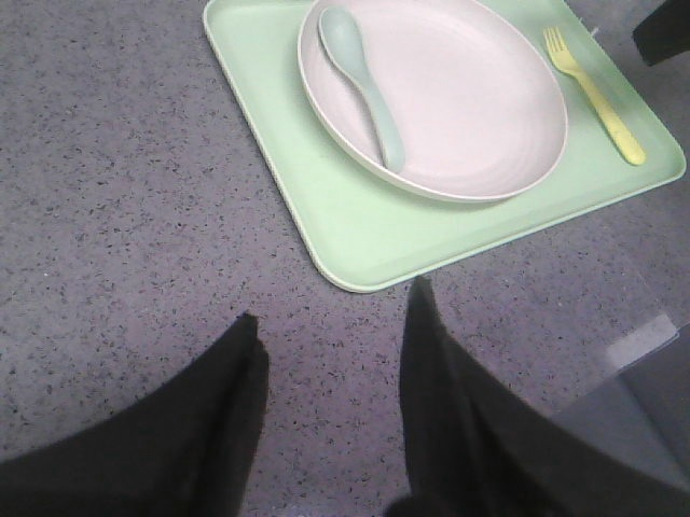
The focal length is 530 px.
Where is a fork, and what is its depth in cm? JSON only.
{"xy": [626, 142], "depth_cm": 47.8}
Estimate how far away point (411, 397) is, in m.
0.116
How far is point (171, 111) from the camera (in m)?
0.367
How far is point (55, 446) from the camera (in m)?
0.069
